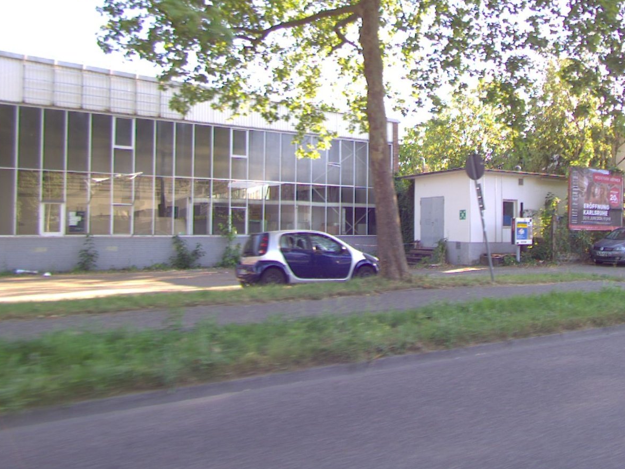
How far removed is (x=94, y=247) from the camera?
2272 centimetres

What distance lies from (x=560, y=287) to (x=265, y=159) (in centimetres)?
1926

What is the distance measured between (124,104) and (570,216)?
19.5 metres

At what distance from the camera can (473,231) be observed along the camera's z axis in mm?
21217

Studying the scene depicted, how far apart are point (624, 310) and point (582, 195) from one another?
15256 millimetres

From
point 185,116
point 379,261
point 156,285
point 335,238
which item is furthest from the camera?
point 185,116

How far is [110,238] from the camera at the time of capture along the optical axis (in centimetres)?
2300

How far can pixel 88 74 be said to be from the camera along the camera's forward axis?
2234 centimetres

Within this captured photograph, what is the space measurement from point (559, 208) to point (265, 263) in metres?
14.5

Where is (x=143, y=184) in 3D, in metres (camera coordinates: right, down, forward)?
(-21.57, -6.25, 69.90)

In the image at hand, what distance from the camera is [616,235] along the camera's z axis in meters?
19.5

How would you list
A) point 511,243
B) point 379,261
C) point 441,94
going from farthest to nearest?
1. point 511,243
2. point 441,94
3. point 379,261

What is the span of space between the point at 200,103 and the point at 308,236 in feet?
45.9

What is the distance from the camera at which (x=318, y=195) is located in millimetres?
28840

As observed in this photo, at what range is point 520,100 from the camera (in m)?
12.6

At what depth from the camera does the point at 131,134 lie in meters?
23.1

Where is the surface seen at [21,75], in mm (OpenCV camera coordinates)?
(-11234, -5989, 21388)

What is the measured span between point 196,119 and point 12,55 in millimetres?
7156

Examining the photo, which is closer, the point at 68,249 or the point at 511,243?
the point at 511,243

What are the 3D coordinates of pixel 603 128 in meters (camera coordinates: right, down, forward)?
(19.51, -6.81, 32.85)

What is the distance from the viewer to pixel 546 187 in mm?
22377

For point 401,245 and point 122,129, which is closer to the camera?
point 401,245

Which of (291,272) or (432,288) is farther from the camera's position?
(291,272)
